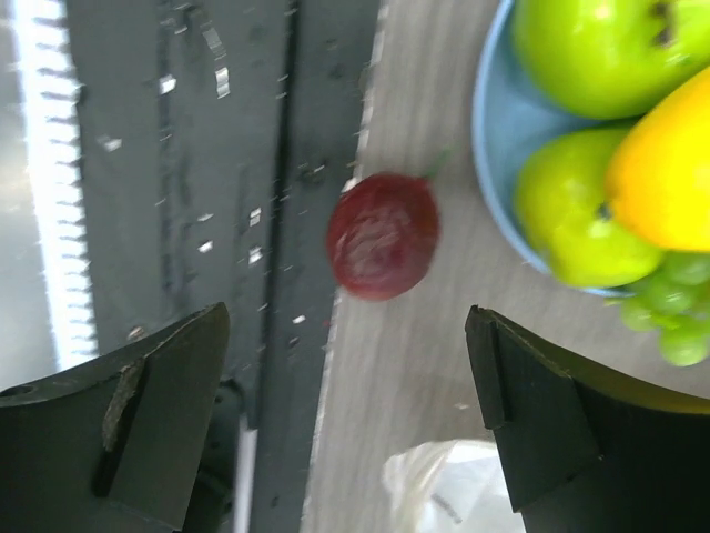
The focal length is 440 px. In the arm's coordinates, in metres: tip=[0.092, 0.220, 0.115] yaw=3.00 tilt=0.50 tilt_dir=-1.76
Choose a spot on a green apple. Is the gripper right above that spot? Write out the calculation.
Green apple: at (588, 250)
Going straight down, the gripper lands at: (347, 265)
Gap right in the image ~ 0.098 m
Gap up in the image ~ 0.013 m
Image right, in the arm's axes = (cos(yaw), sin(yaw)) = (cos(3.00), sin(3.00)) = (-0.990, 0.141)
Image up, in the arm's axes = (-sin(yaw), cos(yaw)) = (-0.141, -0.990)
Move = gap right * image right + gap up * image up = 0.098 * (-0.990, 0.141) + 0.013 * (-0.141, -0.990) = (-0.099, 0.001) m
New position = tip + move = (0.092, 0.220) + (-0.099, 0.001) = (-0.007, 0.221) m
Distance to move = sqrt((-0.099)**2 + 0.001**2) = 0.099 m
Lined up (within 0.02 m)? 0.099 >= 0.02, so no
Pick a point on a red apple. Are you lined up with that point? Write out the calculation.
Red apple: at (383, 228)
Going straight down, the gripper lands at: (347, 265)
Gap right in the image ~ 0.016 m
Gap up in the image ~ 0.017 m
Image right, in the arm's axes = (cos(yaw), sin(yaw)) = (cos(3.00), sin(3.00)) = (-0.990, 0.141)
Image up, in the arm's axes = (-sin(yaw), cos(yaw)) = (-0.141, -0.990)
Move = gap right * image right + gap up * image up = 0.016 * (-0.990, 0.141) + 0.017 * (-0.141, -0.990) = (-0.018, -0.015) m
New position = tip + move = (0.092, 0.220) + (-0.018, -0.015) = (0.074, 0.205) m
Distance to move = sqrt((-0.018)**2 + (-0.015)**2) = 0.023 m
Lined up (within 0.02 m)? 0.023 >= 0.02, so no
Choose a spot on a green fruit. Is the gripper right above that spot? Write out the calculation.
Green fruit: at (683, 267)
Going straight down, the gripper lands at: (347, 265)
Gap right in the image ~ 0.134 m
Gap up in the image ~ 0.009 m
Image right, in the arm's axes = (cos(yaw), sin(yaw)) = (cos(3.00), sin(3.00)) = (-0.990, 0.141)
Image up, in the arm's axes = (-sin(yaw), cos(yaw)) = (-0.141, -0.990)
Move = gap right * image right + gap up * image up = 0.134 * (-0.990, 0.141) + 0.009 * (-0.141, -0.990) = (-0.134, 0.010) m
New position = tip + move = (0.092, 0.220) + (-0.134, 0.010) = (-0.042, 0.230) m
Distance to move = sqrt((-0.134)**2 + 0.010**2) = 0.134 m
Lined up (within 0.02 m)? 0.134 >= 0.02, so no
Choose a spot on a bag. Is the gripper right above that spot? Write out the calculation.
Bag: at (445, 485)
Going straight down, the gripper lands at: (347, 265)
Gap right in the image ~ 0.060 m
Gap up in the image ~ -0.152 m
Image right, in the arm's axes = (cos(yaw), sin(yaw)) = (cos(3.00), sin(3.00)) = (-0.990, 0.141)
Image up, in the arm's axes = (-sin(yaw), cos(yaw)) = (-0.141, -0.990)
Move = gap right * image right + gap up * image up = 0.060 * (-0.990, 0.141) + (-0.152) * (-0.141, -0.990) = (-0.038, 0.159) m
New position = tip + move = (0.092, 0.220) + (-0.038, 0.159) = (0.054, 0.379) m
Distance to move = sqrt((-0.038)**2 + 0.159**2) = 0.163 m
Lined up (within 0.02 m)? 0.163 >= 0.02, so no
